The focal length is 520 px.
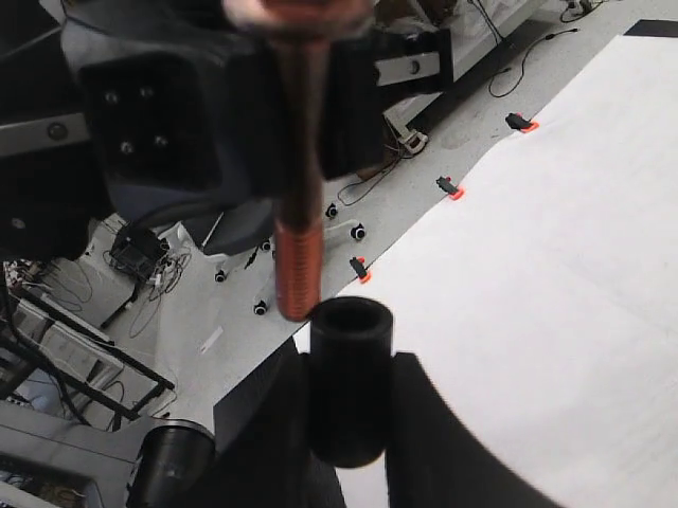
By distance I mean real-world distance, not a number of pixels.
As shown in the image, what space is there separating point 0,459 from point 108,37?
0.429m

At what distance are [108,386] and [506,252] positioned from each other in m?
3.259

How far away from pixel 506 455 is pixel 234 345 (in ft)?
7.145

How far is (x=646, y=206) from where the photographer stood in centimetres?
47.7

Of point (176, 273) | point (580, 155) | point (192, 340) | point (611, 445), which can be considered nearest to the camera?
point (611, 445)

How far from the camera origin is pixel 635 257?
17.73 inches

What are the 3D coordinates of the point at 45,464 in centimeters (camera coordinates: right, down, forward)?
(-23.3, 18.1, 41.3)

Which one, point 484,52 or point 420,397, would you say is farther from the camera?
point 484,52

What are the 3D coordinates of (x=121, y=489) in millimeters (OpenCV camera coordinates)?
(-181, 210, 431)

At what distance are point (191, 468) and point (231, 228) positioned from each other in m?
1.878

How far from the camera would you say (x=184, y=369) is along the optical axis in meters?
2.670

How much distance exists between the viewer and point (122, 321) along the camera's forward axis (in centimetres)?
385.3

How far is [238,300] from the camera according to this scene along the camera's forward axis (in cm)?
275.8

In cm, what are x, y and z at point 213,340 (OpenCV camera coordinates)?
(-65.7, 54.7, 266.3)

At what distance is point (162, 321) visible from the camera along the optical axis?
3352mm

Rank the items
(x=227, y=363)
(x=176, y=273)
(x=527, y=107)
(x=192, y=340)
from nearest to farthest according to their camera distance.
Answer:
(x=527, y=107) → (x=227, y=363) → (x=192, y=340) → (x=176, y=273)

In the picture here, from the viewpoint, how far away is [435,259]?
637mm

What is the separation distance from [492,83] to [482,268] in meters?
2.081

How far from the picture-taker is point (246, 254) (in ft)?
10.144

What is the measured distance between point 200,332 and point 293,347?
7.391 feet

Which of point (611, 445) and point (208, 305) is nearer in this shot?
point (611, 445)

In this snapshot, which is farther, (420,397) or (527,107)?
(527,107)

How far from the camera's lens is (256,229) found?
2.095m
